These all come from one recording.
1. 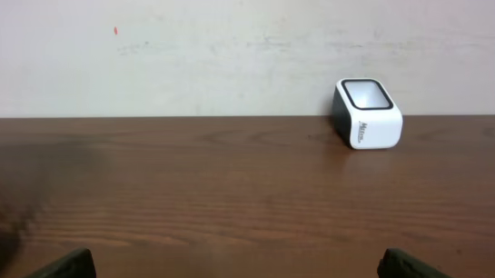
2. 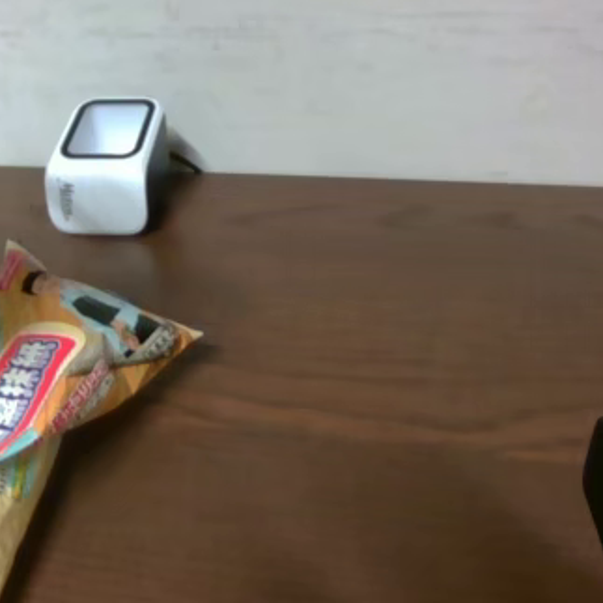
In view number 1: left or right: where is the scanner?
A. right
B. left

A.

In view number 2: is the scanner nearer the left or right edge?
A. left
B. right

A.

